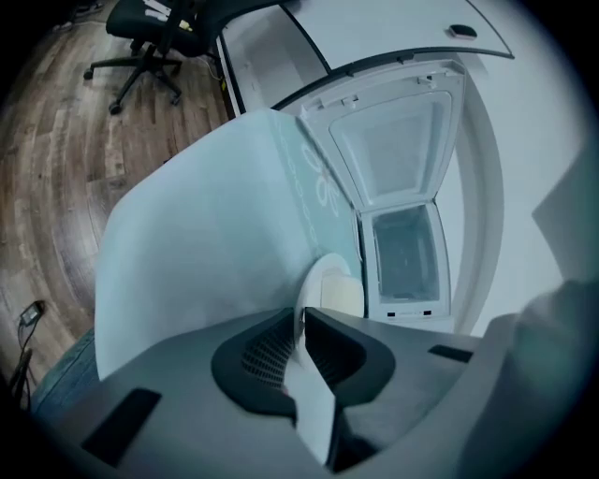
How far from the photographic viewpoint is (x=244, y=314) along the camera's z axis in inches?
3.07

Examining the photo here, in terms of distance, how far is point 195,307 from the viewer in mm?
56

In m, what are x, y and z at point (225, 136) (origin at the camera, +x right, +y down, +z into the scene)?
(-0.053, -0.073, 0.080)

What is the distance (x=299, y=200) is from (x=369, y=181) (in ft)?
0.808

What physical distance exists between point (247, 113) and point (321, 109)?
111mm

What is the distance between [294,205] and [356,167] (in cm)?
20.2

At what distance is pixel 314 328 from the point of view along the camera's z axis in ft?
0.292

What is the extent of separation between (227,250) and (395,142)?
30.0cm

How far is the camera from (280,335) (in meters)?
0.084

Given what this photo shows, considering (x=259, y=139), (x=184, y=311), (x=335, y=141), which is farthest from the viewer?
(x=335, y=141)

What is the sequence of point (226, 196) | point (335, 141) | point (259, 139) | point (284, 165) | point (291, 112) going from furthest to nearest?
point (335, 141) > point (291, 112) > point (284, 165) > point (259, 139) > point (226, 196)

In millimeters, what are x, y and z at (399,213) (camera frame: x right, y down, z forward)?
(340, -88, 422)

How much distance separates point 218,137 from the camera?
0.075m

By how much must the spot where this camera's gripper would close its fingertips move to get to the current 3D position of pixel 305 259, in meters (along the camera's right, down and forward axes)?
(-0.002, -0.033, 0.033)

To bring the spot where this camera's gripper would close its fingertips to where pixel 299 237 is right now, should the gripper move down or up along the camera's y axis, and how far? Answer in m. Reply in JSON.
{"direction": "up", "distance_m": 0.056}

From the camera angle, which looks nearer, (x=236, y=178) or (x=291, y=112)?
(x=236, y=178)

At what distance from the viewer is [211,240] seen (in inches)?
2.72

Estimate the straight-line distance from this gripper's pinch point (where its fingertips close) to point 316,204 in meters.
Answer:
0.129

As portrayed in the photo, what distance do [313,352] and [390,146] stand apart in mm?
319

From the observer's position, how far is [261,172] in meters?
0.107

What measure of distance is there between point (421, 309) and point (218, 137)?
0.514m

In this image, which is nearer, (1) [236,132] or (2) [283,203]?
(1) [236,132]

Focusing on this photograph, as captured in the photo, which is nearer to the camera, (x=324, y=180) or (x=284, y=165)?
(x=284, y=165)

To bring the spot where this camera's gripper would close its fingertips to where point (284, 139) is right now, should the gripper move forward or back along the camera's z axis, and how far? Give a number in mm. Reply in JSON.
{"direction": "forward", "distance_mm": 32}

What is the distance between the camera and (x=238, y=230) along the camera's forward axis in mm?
84

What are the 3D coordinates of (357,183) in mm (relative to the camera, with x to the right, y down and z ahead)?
(133, -130, 303)

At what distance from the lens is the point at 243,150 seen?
0.093 metres
